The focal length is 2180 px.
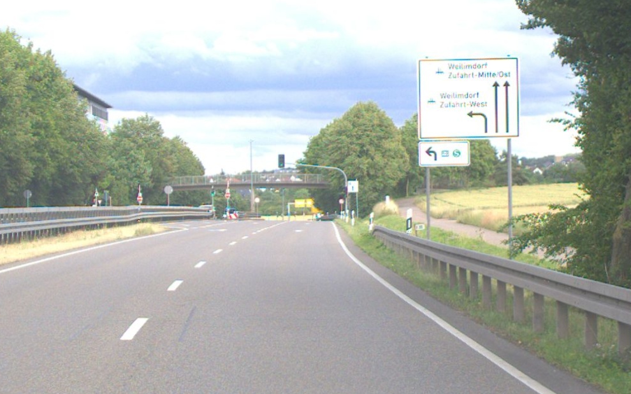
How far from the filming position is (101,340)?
22.3m

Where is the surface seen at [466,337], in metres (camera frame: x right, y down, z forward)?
(1.62, 1.49, 23.45)

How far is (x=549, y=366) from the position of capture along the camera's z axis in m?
19.6

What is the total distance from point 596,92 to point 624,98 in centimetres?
231

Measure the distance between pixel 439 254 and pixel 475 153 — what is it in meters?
8.58

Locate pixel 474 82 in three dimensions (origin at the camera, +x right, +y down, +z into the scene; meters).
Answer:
(3.93, -2.82, 54.17)

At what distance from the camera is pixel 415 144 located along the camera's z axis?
5439cm

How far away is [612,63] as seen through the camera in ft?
126

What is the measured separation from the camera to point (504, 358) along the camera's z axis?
20210mm

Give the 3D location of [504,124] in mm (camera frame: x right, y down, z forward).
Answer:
(4657, -1780, 54099)

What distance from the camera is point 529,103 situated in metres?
54.1

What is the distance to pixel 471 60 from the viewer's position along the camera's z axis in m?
54.2

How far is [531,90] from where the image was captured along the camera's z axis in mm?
54039

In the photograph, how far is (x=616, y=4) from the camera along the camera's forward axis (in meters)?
33.3

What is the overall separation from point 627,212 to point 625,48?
2.67 metres
